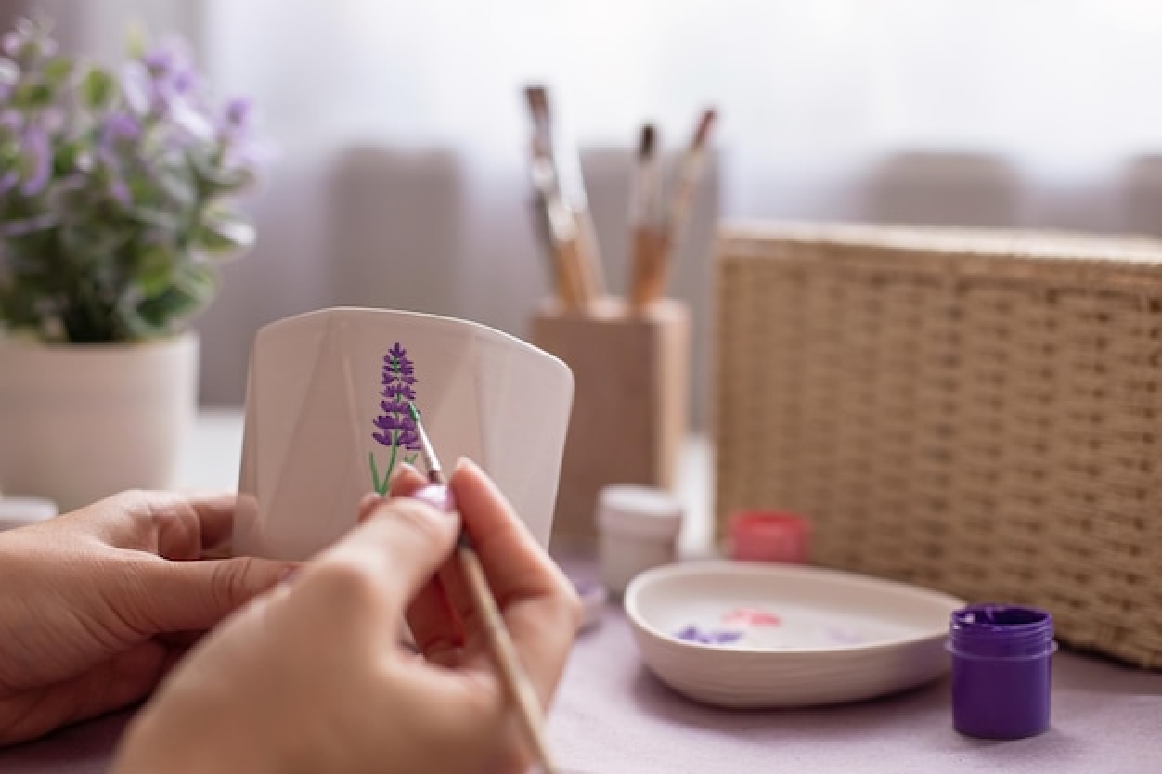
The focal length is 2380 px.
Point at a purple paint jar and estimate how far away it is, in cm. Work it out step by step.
Location: (1001, 670)
Edges: (1001, 606), (1001, 737)
Span in pixels = 737 - 606 = 131 px
True span: about 4.1 cm
Distance from the camera = focal length * true span / span in pixels = 2380 * 4.1 / 131 = 74.5 cm
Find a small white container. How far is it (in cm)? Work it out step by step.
Location: (635, 531)
Edges: (611, 593), (652, 489)
Span in pixels = sqrt((652 - 611)^2 + (593 - 489)^2) = 112 px
True span: about 4.2 cm
Distance from the camera = focal length * true span / span in pixels = 2380 * 4.2 / 112 = 89.2 cm
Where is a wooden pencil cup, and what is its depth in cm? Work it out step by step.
Location: (617, 401)
Edges: (594, 541), (626, 305)
Span in pixels = sqrt((626 - 594)^2 + (541 - 305)^2) = 238 px
True span: about 9.5 cm
Distance from the camera = focal length * true span / span in pixels = 2380 * 9.5 / 238 = 95.0 cm
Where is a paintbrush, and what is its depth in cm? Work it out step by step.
Location: (568, 192)
Edges: (537, 86), (600, 296)
Span in pixels = sqrt((600 - 537)^2 + (296 - 86)^2) = 219 px
True span: about 9.0 cm
Distance from the camera = focal length * true span / span in pixels = 2380 * 9.0 / 219 = 97.8 cm
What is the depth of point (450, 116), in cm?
121.3
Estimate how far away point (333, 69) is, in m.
1.226
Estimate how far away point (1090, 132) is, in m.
1.102
